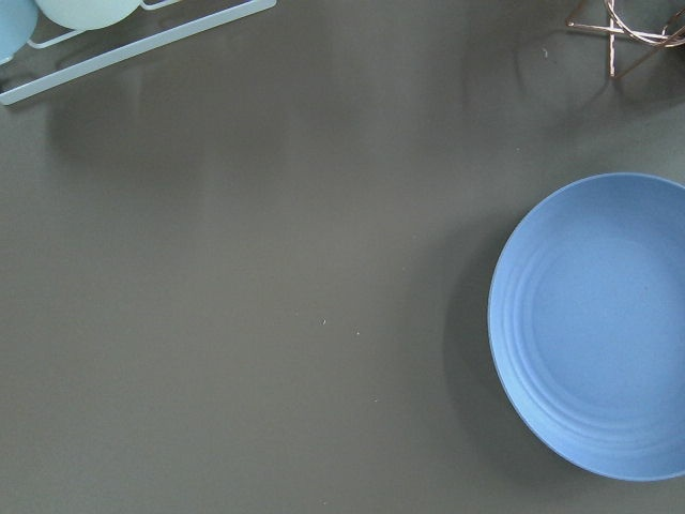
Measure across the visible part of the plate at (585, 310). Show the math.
Physical size ≈ 21.5 cm
Edges: (586, 178), (586, 469)
Size in the image = 469 - 178 = 291 px
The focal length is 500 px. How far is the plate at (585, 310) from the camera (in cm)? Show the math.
Depth = focal length × physical size / size in the image = 500 × 21.5 / 291 = 36.9 cm
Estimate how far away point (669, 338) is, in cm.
39.7
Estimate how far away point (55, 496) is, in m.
0.351
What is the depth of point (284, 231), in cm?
38.3
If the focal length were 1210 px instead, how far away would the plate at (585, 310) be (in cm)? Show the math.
Depth = focal length × physical size / size in the image = 1210 × 21.5 / 291 = 89.4 cm
